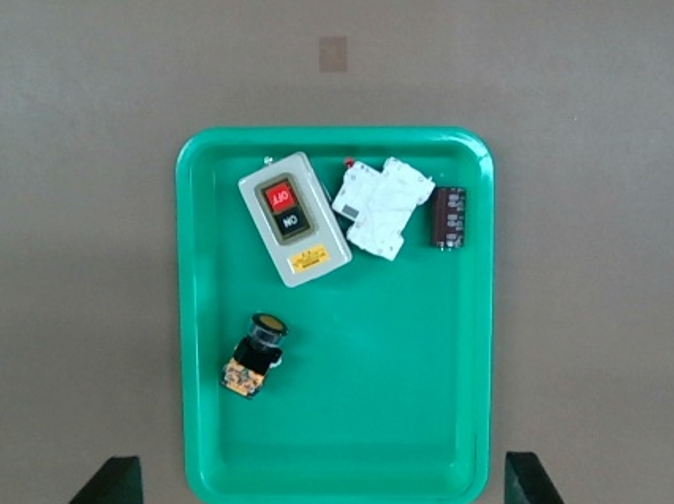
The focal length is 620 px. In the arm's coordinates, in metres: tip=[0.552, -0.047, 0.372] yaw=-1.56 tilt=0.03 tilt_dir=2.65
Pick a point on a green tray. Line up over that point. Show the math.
Green tray: at (372, 416)
Spot straight below the gripper: (360, 256)
Error right in the image ≈ 0.007 m
Error up in the image ≈ -0.146 m
Image right, in the arm's axes = (cos(yaw), sin(yaw)) = (cos(-1.56), sin(-1.56)) = (0.011, -1.000)
Image up, in the arm's axes = (-sin(yaw), cos(yaw)) = (1.000, 0.011)
Move = error right * image right + error up * image up = 0.007 * (0.011, -1.000) + (-0.146) * (1.000, 0.011) = (-0.146, -0.009) m
New position = tip + move = (0.552, -0.047) + (-0.146, -0.009) = (0.406, -0.056) m
Length of the move = sqrt((-0.146)^2 + (-0.009)^2) = 0.146 m
Lined up before moving (within 0.02 m)? 0.146 >= 0.02, so no
